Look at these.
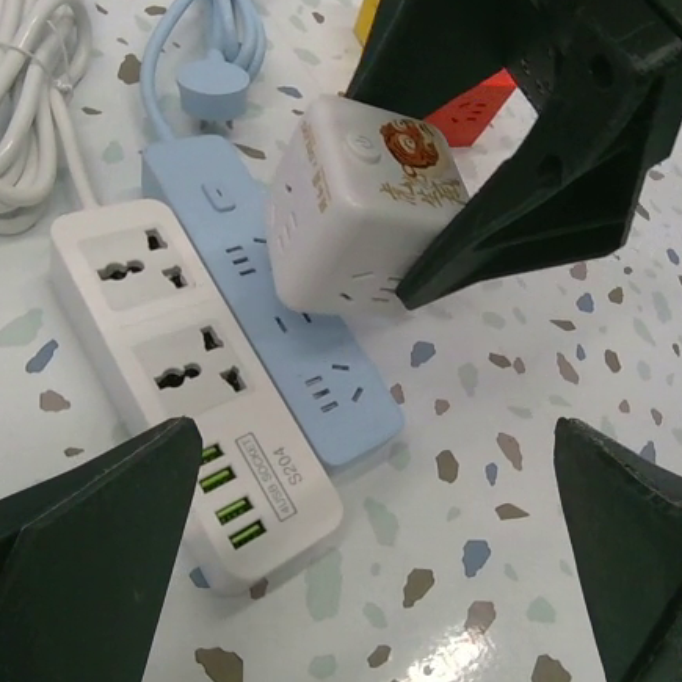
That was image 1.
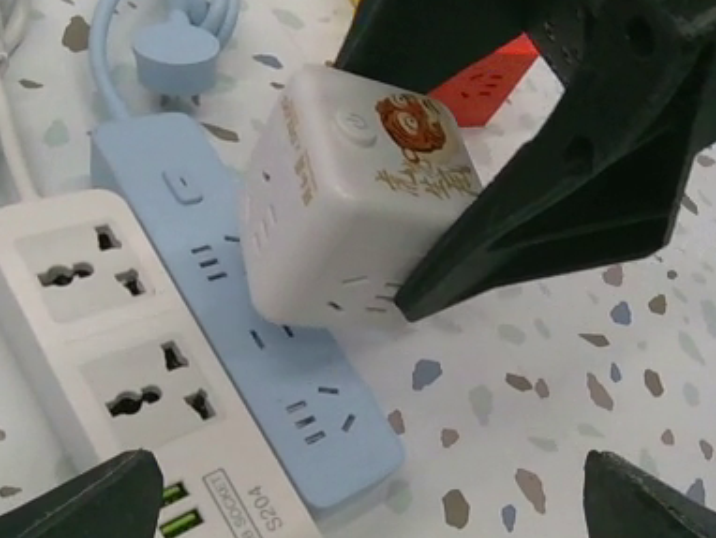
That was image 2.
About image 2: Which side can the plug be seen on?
left
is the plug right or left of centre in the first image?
left
